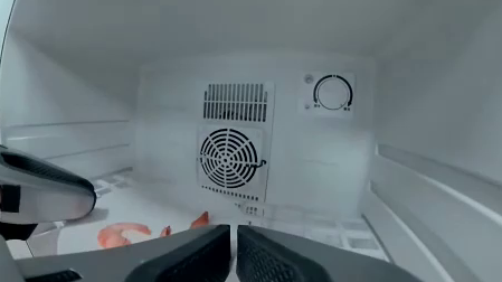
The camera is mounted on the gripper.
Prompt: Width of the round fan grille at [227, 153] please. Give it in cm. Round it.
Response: 8 cm

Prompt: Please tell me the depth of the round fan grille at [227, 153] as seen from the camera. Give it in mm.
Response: 218 mm

